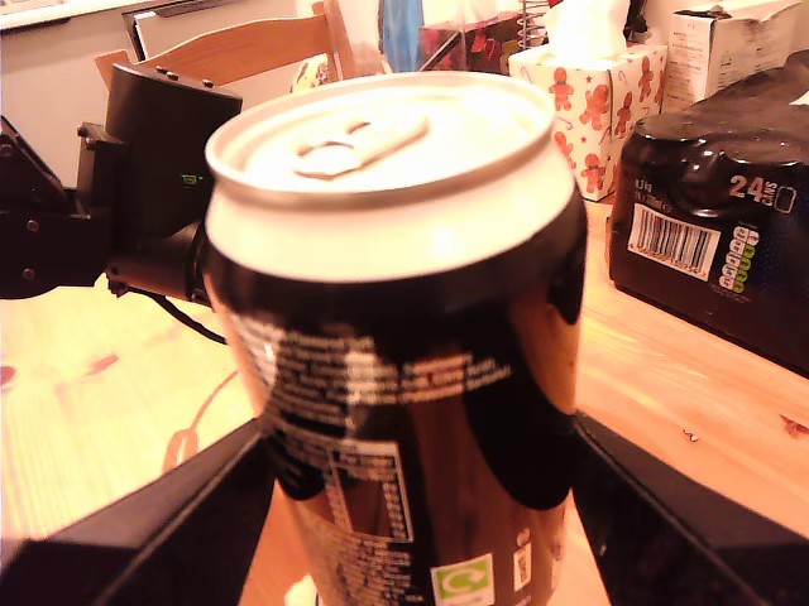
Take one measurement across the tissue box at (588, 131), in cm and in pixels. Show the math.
True span: about 12.3 cm
Edges: (587, 62), (590, 200)
Apparent span = sqrt((590 - 587)^2 + (200 - 62)^2) = 138 px
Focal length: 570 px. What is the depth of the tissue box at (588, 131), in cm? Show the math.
Distance from the camera = focal length * true span / apparent span = 570 * 12.3 / 138 = 50.8 cm
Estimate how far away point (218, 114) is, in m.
0.274
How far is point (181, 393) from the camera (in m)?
0.395
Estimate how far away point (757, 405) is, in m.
0.324
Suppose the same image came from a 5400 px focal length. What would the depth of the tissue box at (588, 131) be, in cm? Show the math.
Distance from the camera = focal length * true span / apparent span = 5400 * 12.3 / 138 = 481.3 cm
